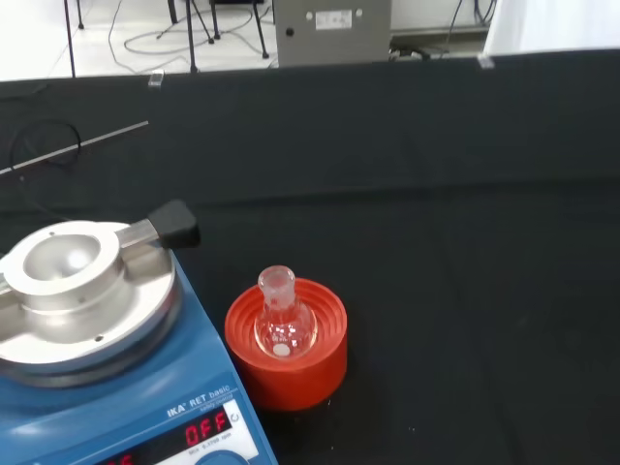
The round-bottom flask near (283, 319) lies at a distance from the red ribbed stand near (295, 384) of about 4.8 cm.
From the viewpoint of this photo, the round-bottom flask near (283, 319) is 43.7 cm away.
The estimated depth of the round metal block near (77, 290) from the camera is 39.3 cm.
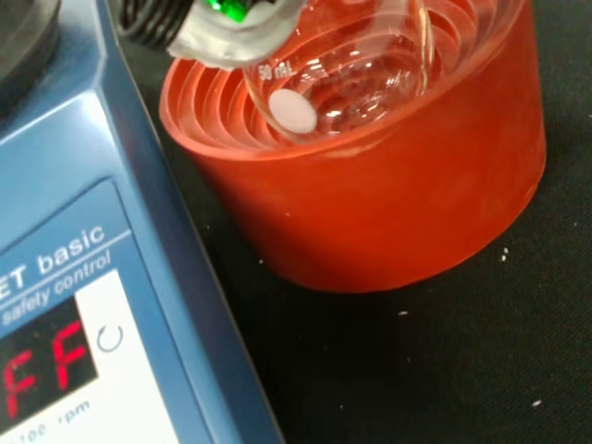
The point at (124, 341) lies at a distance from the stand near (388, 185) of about 6.0 cm.
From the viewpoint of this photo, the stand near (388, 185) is 11.7 cm away.
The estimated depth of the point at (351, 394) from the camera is 12.9 cm.
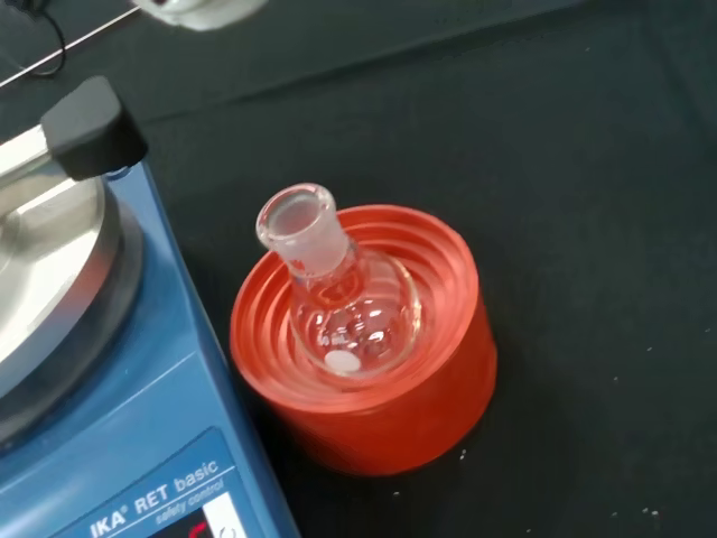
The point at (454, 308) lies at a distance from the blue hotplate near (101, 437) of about 12.4 cm.
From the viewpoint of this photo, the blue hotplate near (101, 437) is 21.9 cm away.
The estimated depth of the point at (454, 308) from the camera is 24.0 cm.
